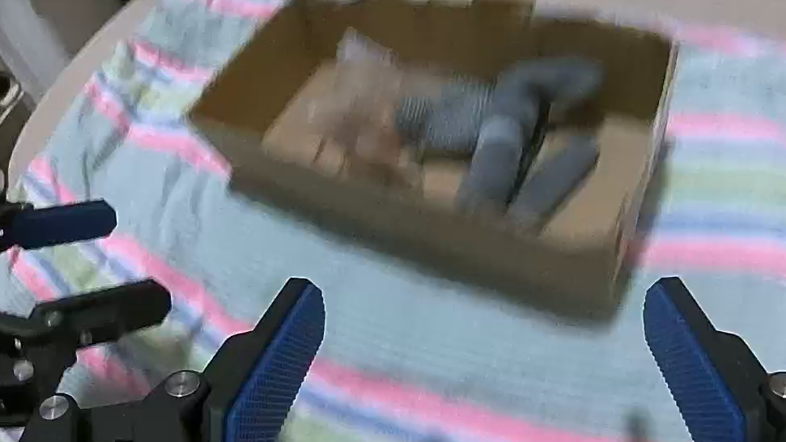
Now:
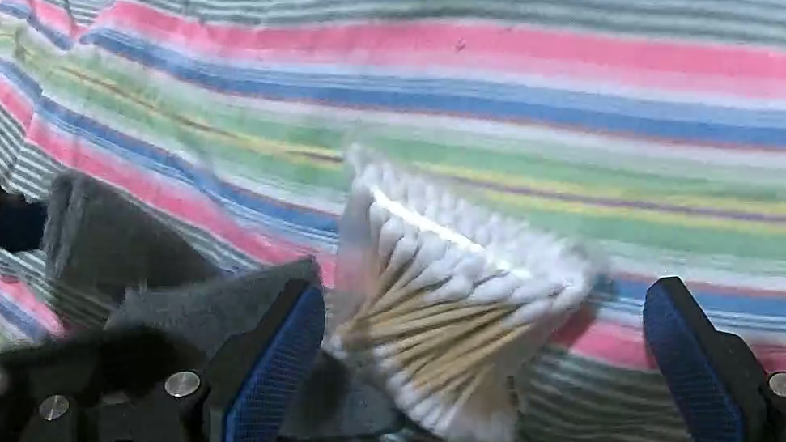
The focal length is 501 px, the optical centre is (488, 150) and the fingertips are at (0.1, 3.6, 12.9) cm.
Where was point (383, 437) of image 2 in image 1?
out of view
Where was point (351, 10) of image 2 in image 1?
[342, 352]
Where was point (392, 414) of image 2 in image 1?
out of view
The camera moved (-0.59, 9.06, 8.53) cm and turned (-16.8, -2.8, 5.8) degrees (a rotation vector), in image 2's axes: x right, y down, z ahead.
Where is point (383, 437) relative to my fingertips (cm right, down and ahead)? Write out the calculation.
Match in image 1: out of view, so can't triangulate
Estimated depth ≈ 12.4 cm
Right of the camera ≈ -3.0 cm
Down from the camera ≈ 8.2 cm
From the fingertips = (right, down, depth) - fingertips = (-3.0, 8.2, 12.4) - (0.1, 3.6, 12.9) = (-3.1, 4.6, -0.5) cm
Is that point where the fingertips would close? no
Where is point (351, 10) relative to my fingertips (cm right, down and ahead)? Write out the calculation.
Match in image 1: (342, 352)
Lens distortion: too large to triangulate
Estimated depth ≈ 17.6 cm
Right of the camera ≈ -5.1 cm
Down from the camera ≈ -5.2 cm
From the fingertips = (right, down, depth) - fingertips = (-5.1, -5.2, 17.6) - (0.1, 3.6, 12.9) = (-5.2, -8.8, 4.7) cm
Is that point where the fingertips would close? no
